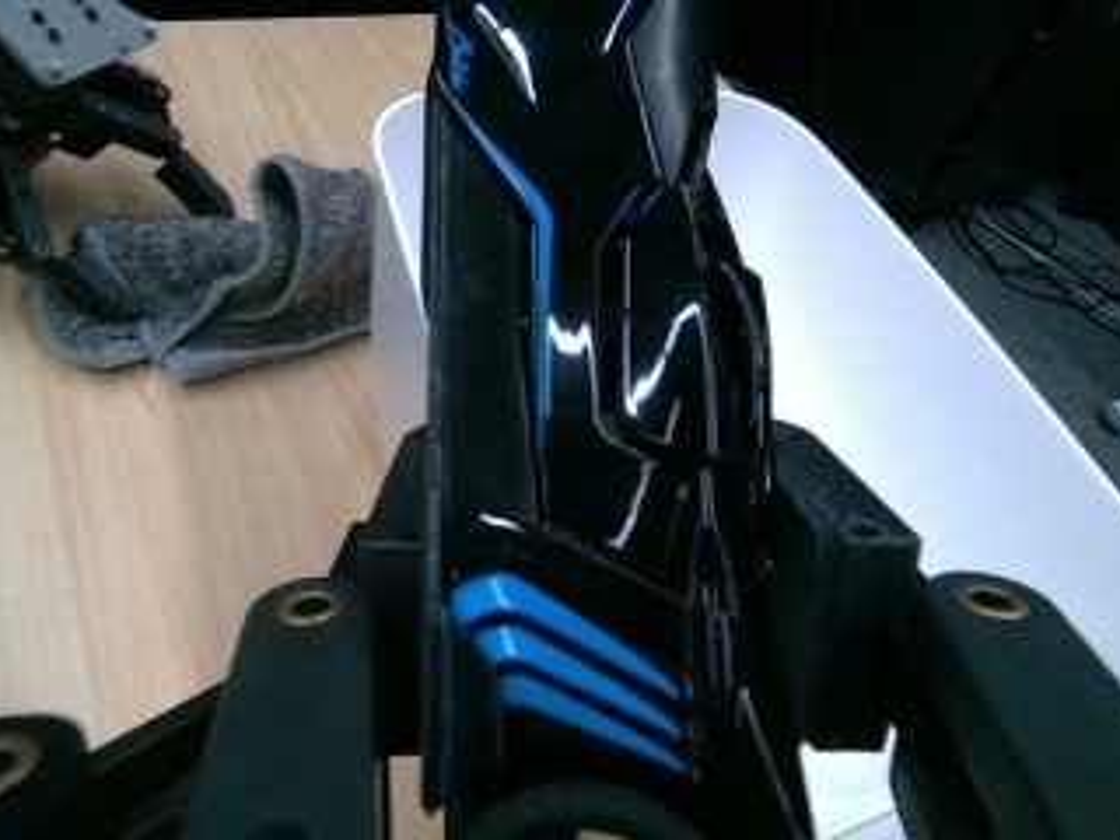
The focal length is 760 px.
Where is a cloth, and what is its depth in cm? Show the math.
Position in the image: (236, 292)
Edge pixels: (193, 217), (243, 366)
Apparent size = sqrt((243 - 193)**2 + (366 - 217)**2) = 157 px
True size ~ 7.1 cm
Depth = focal length * true size / apparent size = 760 * 7.1 / 157 = 34.4 cm
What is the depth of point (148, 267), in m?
0.34
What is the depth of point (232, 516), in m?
0.32
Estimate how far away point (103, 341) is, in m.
0.34
